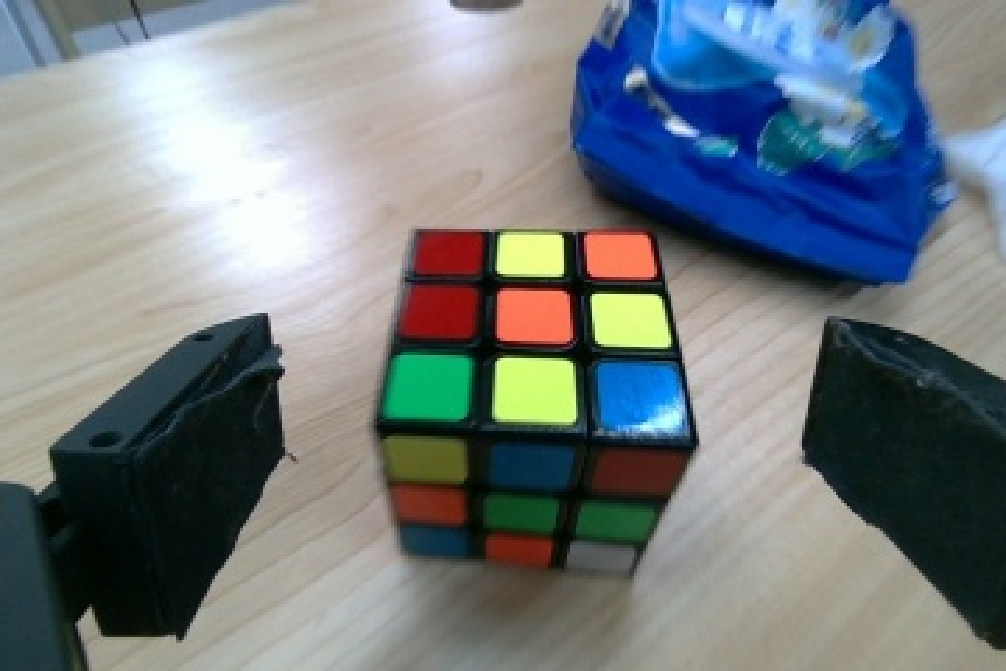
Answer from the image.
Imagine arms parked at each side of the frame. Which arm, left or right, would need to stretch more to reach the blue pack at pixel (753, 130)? Left
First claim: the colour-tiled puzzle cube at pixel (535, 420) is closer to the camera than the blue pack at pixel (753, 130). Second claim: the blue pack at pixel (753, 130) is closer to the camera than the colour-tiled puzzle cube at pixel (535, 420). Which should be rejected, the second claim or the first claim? The second claim
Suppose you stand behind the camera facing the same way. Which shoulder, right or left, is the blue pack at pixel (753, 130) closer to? Right
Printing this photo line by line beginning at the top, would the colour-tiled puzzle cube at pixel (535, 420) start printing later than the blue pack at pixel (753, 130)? Yes
